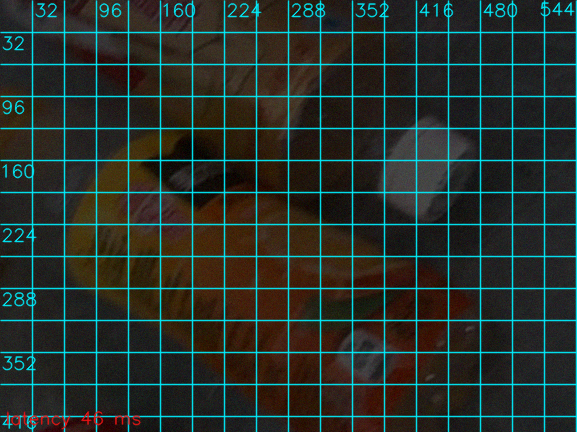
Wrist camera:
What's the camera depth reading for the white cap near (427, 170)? around 23.9 cm
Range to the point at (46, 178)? around 27.9 cm
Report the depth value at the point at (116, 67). around 27.7 cm
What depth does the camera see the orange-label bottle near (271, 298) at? around 23.0 cm
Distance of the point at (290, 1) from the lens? around 25.3 cm
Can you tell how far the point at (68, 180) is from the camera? around 27.1 cm
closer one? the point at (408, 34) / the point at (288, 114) the point at (288, 114)
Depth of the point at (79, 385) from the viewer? around 30.8 cm
